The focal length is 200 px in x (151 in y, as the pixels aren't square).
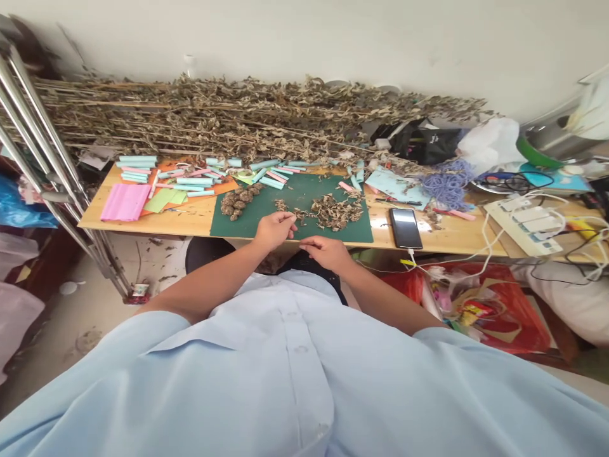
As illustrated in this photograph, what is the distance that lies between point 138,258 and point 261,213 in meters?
1.001

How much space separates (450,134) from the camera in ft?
2.264

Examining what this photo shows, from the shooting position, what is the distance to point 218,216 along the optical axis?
517mm

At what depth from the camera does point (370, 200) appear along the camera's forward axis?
0.670 m

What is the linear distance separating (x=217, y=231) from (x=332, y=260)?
1.005 feet

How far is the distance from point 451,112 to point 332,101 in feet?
1.123

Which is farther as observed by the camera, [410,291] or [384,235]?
[410,291]

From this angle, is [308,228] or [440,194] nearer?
[308,228]

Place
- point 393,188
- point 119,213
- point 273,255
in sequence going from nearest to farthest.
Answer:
point 119,213, point 393,188, point 273,255

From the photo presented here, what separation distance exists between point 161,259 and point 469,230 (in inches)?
54.14

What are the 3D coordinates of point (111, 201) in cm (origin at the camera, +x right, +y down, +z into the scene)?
(-50.5, -9.5, 45.3)

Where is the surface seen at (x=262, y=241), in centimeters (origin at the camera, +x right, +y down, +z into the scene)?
(-9.5, 4.0, 44.0)

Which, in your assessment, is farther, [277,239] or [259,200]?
[259,200]

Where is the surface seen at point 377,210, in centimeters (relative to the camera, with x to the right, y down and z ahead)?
(21.3, -7.0, 65.9)

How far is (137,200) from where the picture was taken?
1.504 ft

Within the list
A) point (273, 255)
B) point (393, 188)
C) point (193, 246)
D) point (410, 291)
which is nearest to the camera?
point (193, 246)

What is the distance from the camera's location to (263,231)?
0.452 metres

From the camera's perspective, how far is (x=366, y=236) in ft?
1.986

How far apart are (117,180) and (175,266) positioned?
0.749 metres

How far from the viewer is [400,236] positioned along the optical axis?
0.623 m

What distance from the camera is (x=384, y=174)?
664mm

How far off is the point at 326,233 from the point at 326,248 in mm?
106

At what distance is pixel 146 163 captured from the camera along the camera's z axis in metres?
0.520
